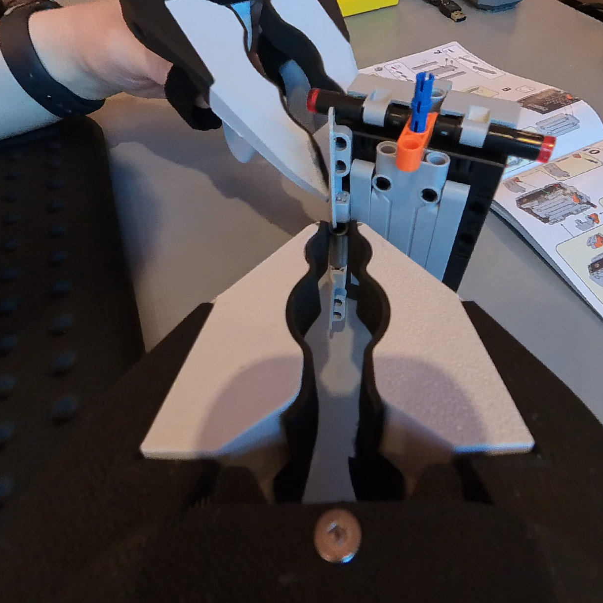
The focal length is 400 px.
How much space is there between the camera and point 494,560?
0.162 feet

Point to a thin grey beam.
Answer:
(338, 277)

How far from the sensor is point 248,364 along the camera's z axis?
0.083 meters

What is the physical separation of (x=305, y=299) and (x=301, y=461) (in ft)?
0.323

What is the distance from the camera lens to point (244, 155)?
199 mm

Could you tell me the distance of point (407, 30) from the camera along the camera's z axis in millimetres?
376

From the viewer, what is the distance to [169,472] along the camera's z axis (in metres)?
0.067

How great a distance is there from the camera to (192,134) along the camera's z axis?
1.010ft

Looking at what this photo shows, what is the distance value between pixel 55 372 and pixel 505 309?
21.4 centimetres

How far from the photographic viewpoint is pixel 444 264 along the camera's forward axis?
0.147m

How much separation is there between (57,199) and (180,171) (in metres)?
0.076

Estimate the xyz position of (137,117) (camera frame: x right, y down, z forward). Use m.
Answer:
(-0.132, -0.152, 0.326)

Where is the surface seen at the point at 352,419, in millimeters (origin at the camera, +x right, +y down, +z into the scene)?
(24, 51, 182)

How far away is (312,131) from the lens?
0.676ft
